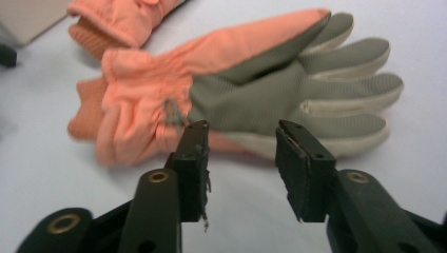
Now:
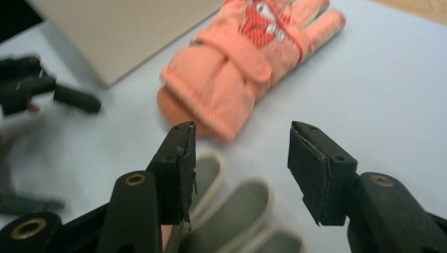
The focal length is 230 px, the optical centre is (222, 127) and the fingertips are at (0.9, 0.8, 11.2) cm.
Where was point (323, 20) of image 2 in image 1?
out of view
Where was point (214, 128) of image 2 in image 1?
[118, 38]
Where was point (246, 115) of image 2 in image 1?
[145, 31]
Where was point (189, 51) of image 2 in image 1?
out of view
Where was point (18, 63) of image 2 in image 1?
out of view
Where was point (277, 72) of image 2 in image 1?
[166, 0]
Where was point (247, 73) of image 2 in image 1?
out of view
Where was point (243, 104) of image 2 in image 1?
[140, 21]
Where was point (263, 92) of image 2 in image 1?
[157, 15]
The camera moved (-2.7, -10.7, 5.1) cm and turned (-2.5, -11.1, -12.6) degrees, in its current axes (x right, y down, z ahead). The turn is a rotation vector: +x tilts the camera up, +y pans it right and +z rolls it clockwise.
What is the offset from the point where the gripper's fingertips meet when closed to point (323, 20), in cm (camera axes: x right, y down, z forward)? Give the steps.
Same point in image 1: out of view, so can't triangulate
Depth by eye ≈ 21.9 cm
Right of the camera = (x − centre x) × depth / focal length = (323 − 222) × 21.9 / 230 = 9.6 cm
Down from the camera = (y − centre y) × depth / focal length = (20 − 127) × 21.9 / 230 = -10.2 cm
Offset = (right, down, depth) − fingertips = (9.6, -10.2, 21.9) − (0.9, 0.8, 11.2) = (8.7, -11.0, 10.7) cm
Between the fingers? no
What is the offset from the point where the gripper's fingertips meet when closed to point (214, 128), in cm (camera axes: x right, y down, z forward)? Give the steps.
Same point in image 1: (118, 38)
Lens distortion: small
Without the rotation = (118, 38) rotated by (2.5, 11.1, 12.6) degrees = (188, 17)
Parallax in y = 17 − 128 = -111 px
Pixels from centre = 17 − 127 = -110 px
Depth = (focal length × move down − pixels from centre × move ahead) / parallax = (230 × (-10.7) − (-110) × 5.1) / (-111) = (-2461 − (-561)) / (-111) = -1900 / (-111) = 17.1 cm
Right of the camera = (x − centre x) × depth / focal length = (214 − 222) × 17.1 / 230 = -0.6 cm
Down from the camera = (y − centre y) × depth / focal length = (128 − 127) × 17.1 / 230 = 0.1 cm
Offset = (right, down, depth) − fingertips = (-0.6, 0.1, 17.1) − (0.9, 0.8, 11.2) = (-1.5, -0.7, 5.9) cm
Between the fingers? no
